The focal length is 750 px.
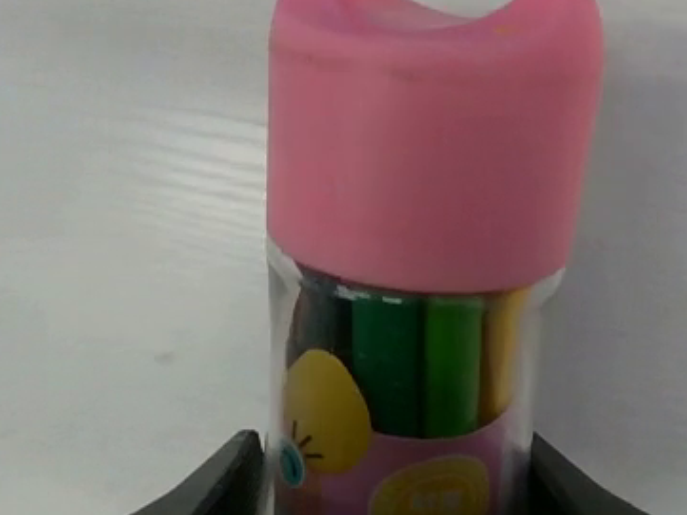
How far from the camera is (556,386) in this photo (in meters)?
0.18

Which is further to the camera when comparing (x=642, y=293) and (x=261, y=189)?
(x=261, y=189)

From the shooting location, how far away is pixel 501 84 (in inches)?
3.01

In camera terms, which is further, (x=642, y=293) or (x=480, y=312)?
(x=642, y=293)

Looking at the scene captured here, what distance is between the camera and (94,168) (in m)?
0.22

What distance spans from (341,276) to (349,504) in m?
0.03

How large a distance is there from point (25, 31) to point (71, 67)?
0.02 m

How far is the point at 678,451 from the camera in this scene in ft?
0.56

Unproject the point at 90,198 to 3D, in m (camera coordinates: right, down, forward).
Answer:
(-0.071, -0.016, 0.220)

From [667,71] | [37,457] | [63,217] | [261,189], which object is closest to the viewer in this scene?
[667,71]

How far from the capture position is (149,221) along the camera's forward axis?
21.4 centimetres

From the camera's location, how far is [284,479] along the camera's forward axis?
10.2cm

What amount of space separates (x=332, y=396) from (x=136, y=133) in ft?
0.45

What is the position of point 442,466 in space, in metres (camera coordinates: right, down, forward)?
(0.013, 0.027, 0.093)

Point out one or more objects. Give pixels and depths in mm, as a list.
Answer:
- pink patterned tube (421, 348): 87 mm

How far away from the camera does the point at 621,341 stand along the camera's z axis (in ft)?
0.56

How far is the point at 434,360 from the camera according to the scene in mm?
88

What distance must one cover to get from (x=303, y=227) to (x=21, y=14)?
16.3 cm
